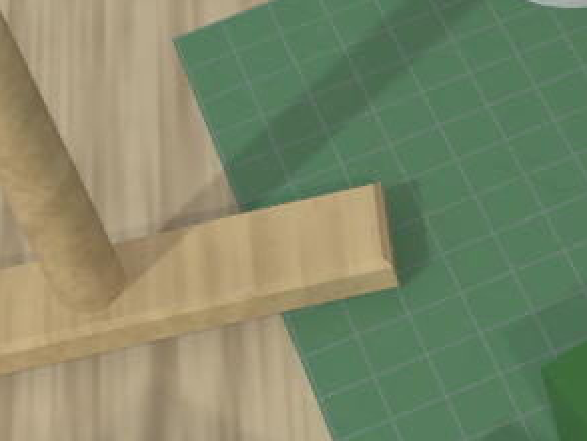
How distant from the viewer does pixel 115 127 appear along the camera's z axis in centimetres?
66.2

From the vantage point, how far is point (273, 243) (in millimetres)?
600

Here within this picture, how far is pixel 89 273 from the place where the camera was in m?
0.59

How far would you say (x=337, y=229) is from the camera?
597mm

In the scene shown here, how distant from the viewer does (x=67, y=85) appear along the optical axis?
0.68 metres

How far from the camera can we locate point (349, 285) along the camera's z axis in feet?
1.94
